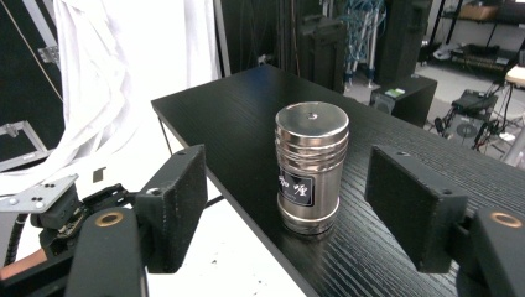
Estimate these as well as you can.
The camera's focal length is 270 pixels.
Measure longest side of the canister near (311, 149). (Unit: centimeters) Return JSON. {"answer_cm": 8.6}
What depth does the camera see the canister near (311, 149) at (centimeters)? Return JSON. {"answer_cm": 13.9}
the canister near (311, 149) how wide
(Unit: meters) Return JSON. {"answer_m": 0.035}
